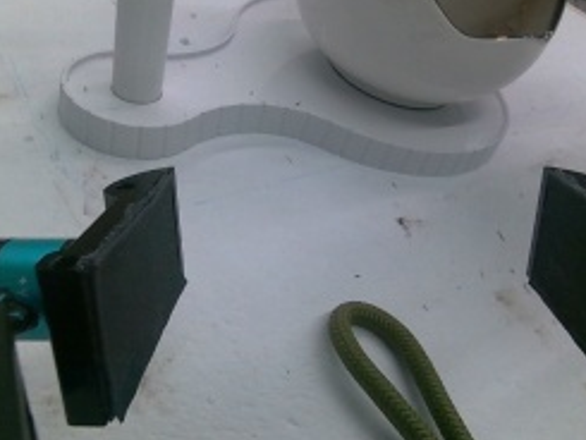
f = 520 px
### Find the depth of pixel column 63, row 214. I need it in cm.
18.0 cm.

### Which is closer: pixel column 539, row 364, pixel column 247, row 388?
Pixel column 247, row 388.

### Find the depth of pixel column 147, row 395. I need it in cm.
14.5 cm.

